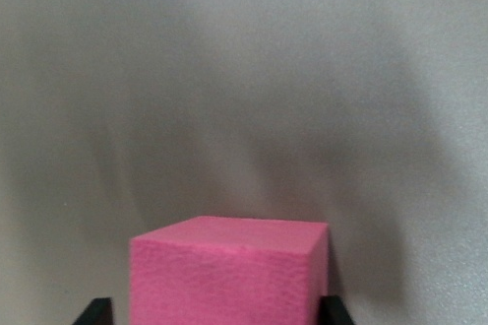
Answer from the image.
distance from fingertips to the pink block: 6 cm
